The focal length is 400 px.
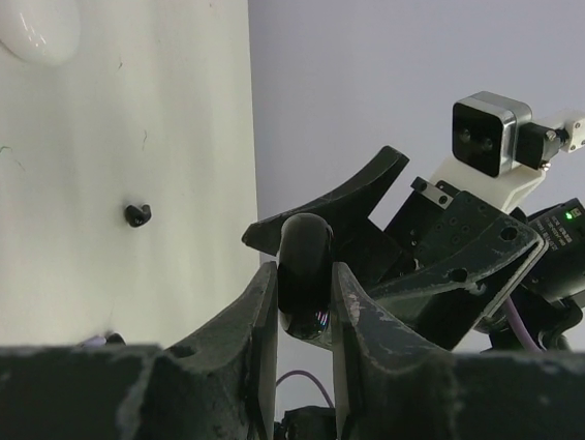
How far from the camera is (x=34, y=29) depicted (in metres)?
0.189

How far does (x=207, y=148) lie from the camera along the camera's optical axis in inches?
18.29

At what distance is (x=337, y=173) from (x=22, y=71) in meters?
0.572

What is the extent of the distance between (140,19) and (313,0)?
0.450 meters

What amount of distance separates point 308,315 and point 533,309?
0.718 feet

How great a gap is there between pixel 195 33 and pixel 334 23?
0.337 meters

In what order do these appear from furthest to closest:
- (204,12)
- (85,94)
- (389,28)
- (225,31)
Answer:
(389,28) → (225,31) → (204,12) → (85,94)

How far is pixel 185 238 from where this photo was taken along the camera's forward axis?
15.99 inches

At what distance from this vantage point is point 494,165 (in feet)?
0.766

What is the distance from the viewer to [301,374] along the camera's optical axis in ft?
2.770

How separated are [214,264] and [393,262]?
290 millimetres

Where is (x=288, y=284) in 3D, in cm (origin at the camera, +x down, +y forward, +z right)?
(2.2, 14.0, -0.1)

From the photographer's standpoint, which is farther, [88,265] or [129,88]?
[129,88]

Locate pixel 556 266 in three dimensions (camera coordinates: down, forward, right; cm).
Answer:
(3.1, 25.7, 17.5)

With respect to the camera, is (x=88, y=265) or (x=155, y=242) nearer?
(x=88, y=265)

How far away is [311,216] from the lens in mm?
155

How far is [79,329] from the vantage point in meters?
0.248

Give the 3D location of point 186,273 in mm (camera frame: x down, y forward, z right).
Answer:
(54, 410, -106)

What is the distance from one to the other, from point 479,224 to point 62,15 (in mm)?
242

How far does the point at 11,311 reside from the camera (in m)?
0.199

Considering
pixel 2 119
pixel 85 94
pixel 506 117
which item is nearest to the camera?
pixel 2 119

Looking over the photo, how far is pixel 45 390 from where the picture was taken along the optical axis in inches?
1.30

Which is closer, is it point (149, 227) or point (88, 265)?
point (88, 265)
